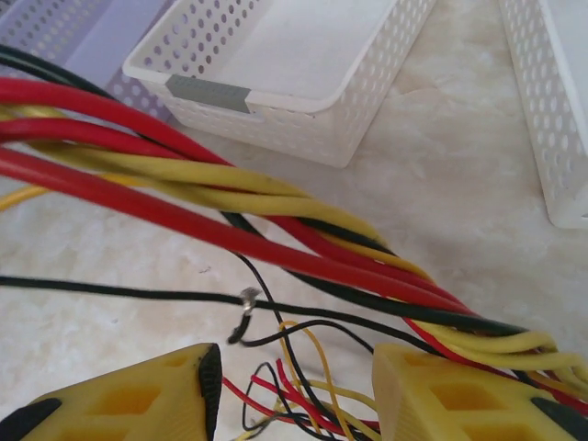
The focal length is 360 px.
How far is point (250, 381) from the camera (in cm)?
24.0
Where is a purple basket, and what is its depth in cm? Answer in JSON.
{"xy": [88, 37], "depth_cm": 52.5}
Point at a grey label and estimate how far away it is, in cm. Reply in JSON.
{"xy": [200, 91], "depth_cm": 26.7}
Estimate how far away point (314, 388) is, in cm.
22.6
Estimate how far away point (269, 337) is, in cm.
24.7
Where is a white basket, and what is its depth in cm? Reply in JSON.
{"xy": [290, 77], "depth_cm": 36.4}
